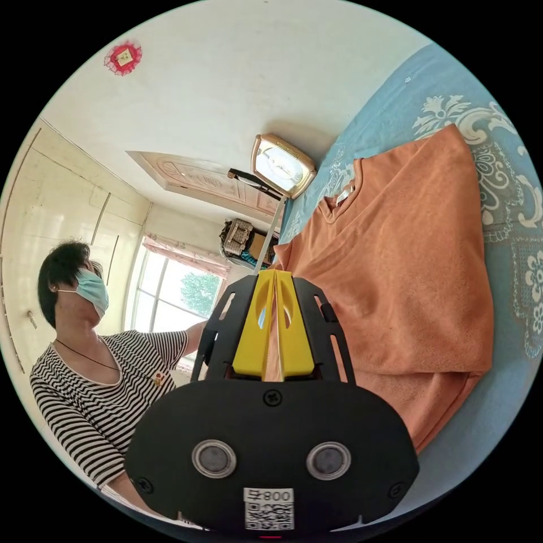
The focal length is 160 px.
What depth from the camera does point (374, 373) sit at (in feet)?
0.440

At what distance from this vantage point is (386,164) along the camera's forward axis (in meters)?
0.183

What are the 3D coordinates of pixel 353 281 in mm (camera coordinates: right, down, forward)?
(121, 7, 227)

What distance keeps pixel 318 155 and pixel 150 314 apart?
4.397 m

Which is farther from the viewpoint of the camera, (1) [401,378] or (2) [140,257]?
(2) [140,257]

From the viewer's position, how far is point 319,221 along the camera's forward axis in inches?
17.45

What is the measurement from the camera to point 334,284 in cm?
27.3

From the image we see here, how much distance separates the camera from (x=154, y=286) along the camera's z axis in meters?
3.133

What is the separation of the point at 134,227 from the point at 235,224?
234.2 cm

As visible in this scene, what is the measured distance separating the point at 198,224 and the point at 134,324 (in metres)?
3.066

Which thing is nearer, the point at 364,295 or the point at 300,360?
the point at 300,360

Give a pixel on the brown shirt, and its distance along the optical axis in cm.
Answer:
(407,254), 14.3 cm

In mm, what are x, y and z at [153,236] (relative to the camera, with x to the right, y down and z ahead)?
(-2558, -872, 2751)

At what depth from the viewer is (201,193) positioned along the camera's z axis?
188.0 centimetres

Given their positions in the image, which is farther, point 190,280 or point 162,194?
point 190,280

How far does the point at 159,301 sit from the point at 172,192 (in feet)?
8.432

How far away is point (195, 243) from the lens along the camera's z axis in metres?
2.989

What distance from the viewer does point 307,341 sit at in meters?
0.070

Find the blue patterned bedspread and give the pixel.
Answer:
(509, 237)
